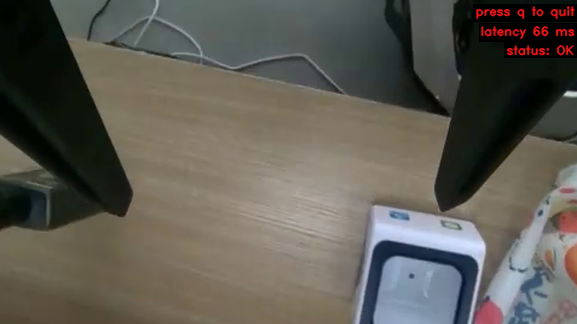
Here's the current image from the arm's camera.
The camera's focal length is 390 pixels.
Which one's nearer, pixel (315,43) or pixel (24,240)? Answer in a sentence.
It looks like pixel (24,240) is nearer.
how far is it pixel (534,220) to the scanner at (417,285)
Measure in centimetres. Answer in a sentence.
They're about 10.6cm apart.
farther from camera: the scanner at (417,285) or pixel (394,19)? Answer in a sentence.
I'd go with pixel (394,19).
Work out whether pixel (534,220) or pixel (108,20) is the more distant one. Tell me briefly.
Looks like pixel (108,20).
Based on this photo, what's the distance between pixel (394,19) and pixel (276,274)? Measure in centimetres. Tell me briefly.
Somewhere around 74.2cm.
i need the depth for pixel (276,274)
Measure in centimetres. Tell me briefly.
Roughly 39.2cm from the viewpoint.
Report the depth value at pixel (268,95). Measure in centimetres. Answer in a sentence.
The camera is 36.9cm from pixel (268,95).
